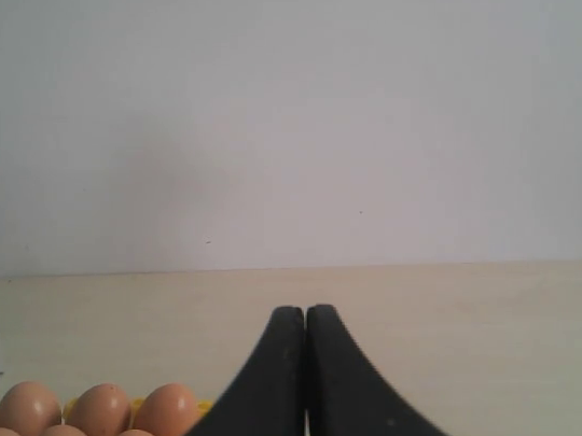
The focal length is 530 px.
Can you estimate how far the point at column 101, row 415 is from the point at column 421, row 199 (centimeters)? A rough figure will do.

About 46 cm apart.

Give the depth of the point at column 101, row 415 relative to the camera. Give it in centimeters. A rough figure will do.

It's 37 cm away.

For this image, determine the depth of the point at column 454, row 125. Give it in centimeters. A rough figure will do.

The depth is 65 cm.

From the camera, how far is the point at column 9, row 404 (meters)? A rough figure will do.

The point at column 9, row 404 sits about 0.38 m away.

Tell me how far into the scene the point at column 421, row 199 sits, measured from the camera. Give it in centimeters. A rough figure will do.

Looks like 69 cm.

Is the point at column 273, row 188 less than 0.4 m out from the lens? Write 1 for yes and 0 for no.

0

